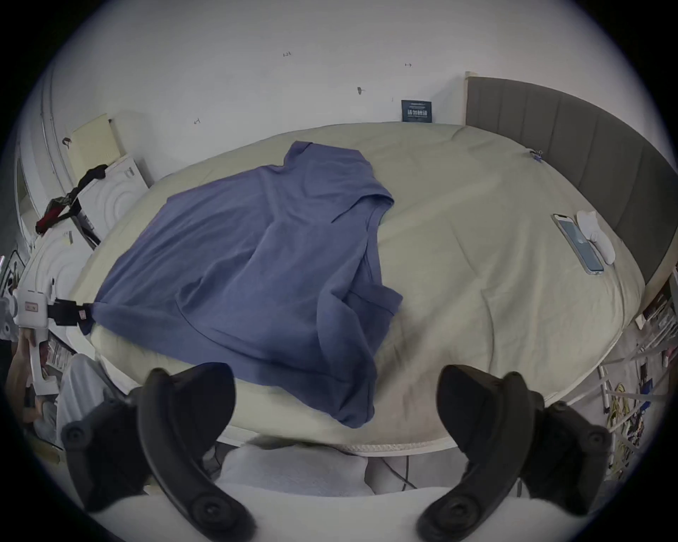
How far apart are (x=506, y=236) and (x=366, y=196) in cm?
21.4

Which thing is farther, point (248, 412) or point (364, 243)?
point (364, 243)

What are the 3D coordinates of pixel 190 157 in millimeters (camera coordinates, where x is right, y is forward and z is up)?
(-1012, 973, 776)

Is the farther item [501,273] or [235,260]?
[235,260]

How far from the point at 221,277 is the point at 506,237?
37.8cm

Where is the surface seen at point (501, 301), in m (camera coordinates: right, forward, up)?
(0.163, 0.157, -0.030)

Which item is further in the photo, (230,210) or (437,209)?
(230,210)

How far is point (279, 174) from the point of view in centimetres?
40.2

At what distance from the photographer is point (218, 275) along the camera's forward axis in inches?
8.76

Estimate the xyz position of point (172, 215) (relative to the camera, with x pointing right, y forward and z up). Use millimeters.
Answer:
(-439, 396, 147)

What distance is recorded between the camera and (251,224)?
0.290 metres

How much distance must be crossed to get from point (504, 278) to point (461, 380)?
0.170 meters

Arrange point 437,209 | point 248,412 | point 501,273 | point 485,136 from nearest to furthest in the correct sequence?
point 248,412 → point 501,273 → point 437,209 → point 485,136

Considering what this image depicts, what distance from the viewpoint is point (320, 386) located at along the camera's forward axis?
13.8 centimetres

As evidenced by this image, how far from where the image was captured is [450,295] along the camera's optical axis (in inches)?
6.78

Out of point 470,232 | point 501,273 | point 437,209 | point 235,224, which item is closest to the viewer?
point 501,273

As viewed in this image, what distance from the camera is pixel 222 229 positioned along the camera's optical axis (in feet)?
0.965

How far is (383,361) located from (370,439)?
2.50 inches

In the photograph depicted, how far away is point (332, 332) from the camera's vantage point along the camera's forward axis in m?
0.155

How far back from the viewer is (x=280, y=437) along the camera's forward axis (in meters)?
0.121

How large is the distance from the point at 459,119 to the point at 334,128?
77.3 centimetres

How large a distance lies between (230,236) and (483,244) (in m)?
0.355

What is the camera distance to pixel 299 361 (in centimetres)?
15.3
